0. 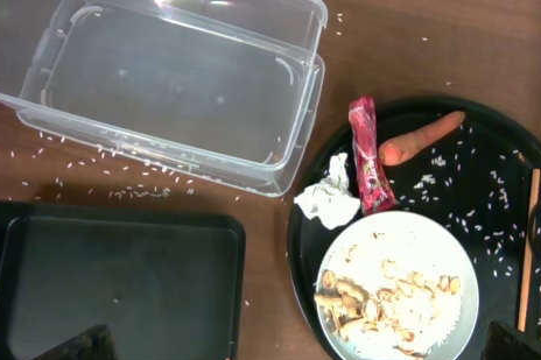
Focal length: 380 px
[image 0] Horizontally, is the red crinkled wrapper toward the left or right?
Right

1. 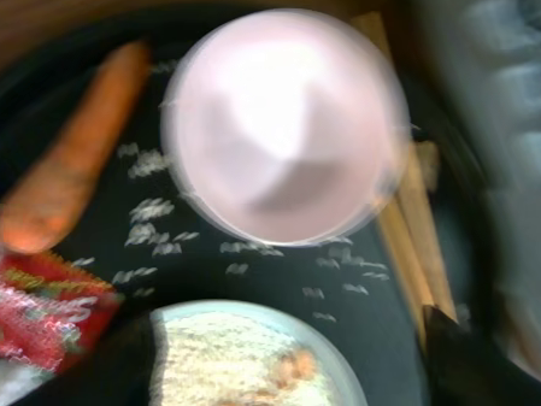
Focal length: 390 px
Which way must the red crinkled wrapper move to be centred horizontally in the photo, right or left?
Right

